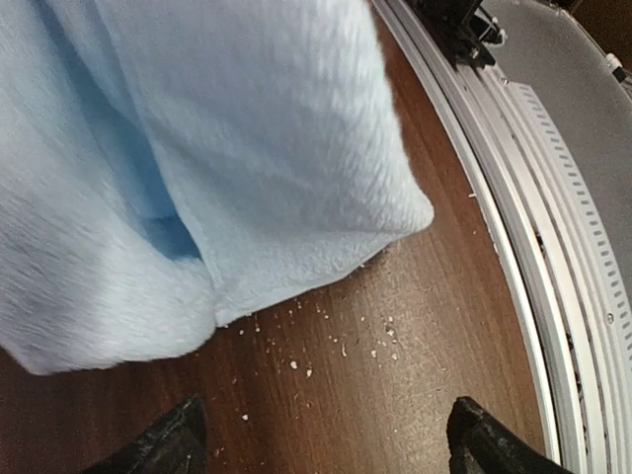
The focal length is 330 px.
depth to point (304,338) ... 0.188 m
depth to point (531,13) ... 0.443 m
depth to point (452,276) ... 0.218 m
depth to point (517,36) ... 0.378 m
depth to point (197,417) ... 0.088 m
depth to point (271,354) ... 0.182 m
